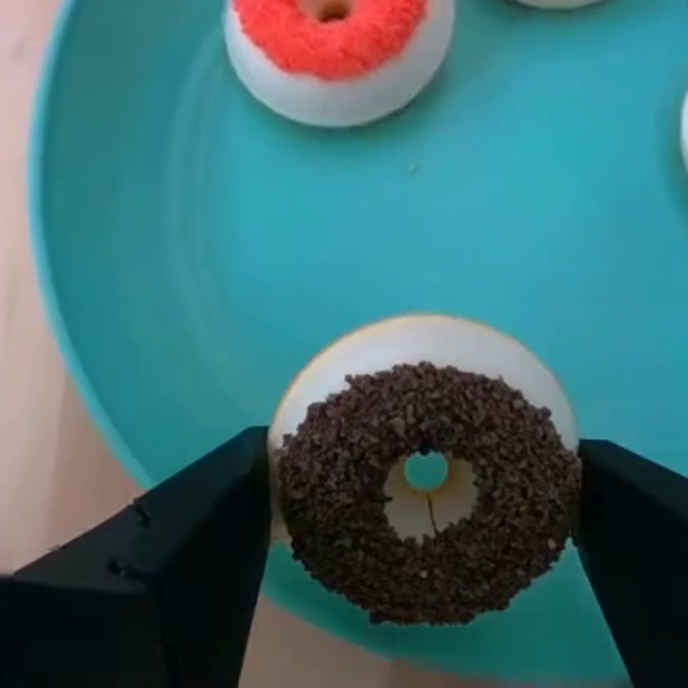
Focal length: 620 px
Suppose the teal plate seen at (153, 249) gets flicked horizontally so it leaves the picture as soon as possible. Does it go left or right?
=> left
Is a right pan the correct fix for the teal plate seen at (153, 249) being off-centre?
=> no
